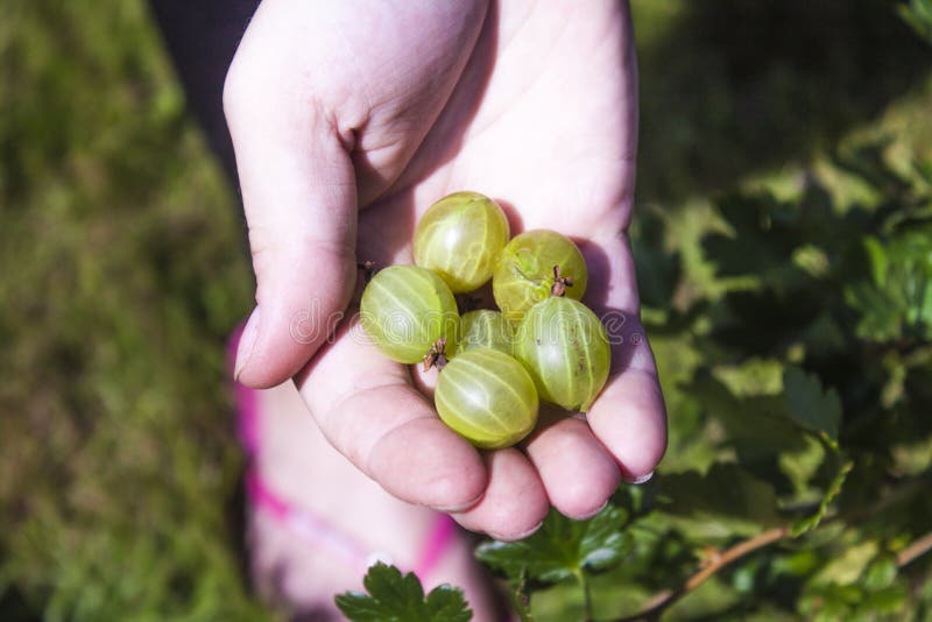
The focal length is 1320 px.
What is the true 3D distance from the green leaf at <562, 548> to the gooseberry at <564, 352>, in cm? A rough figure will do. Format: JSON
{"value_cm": 4}
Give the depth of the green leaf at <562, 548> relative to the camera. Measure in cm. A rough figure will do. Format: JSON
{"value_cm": 25}
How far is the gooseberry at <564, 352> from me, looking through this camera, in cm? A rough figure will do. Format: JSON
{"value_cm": 25}
